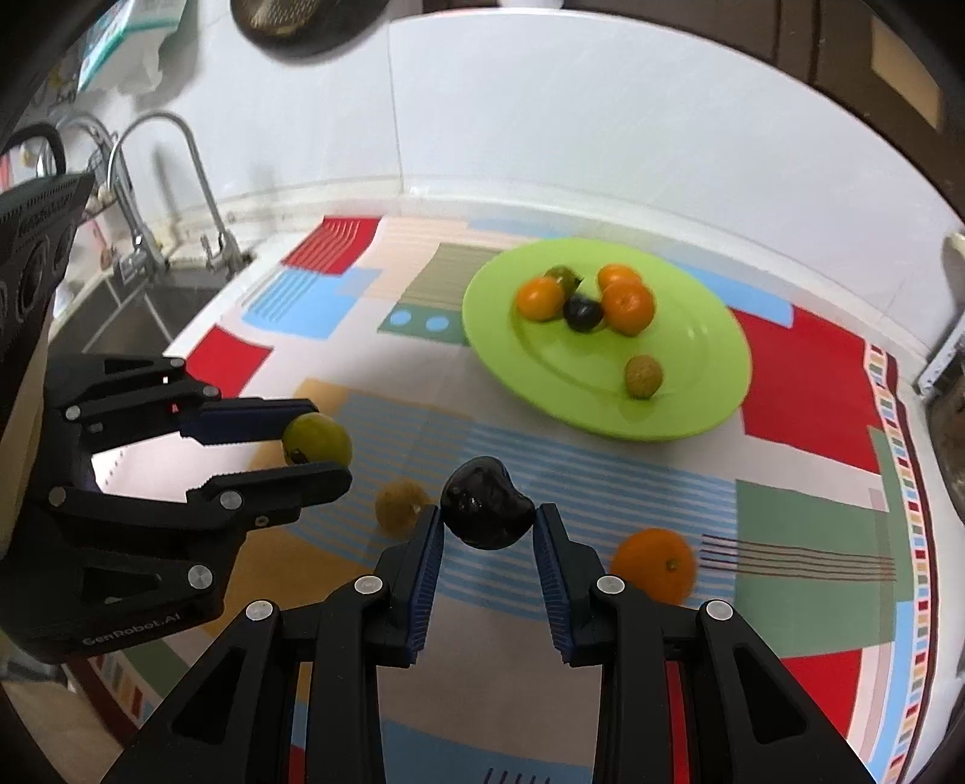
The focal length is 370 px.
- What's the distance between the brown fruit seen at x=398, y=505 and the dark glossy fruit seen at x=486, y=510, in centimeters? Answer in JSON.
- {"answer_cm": 6.6}
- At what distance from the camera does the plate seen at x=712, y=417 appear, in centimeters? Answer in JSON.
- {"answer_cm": 19.5}
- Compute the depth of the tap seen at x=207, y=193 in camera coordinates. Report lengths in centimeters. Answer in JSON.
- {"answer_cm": 28.0}
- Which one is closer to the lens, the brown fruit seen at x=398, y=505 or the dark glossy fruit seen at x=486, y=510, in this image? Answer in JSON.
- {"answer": "dark glossy fruit"}
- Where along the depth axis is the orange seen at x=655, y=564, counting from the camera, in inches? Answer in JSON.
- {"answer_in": 5.3}
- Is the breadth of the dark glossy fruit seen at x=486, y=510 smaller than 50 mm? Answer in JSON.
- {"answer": true}
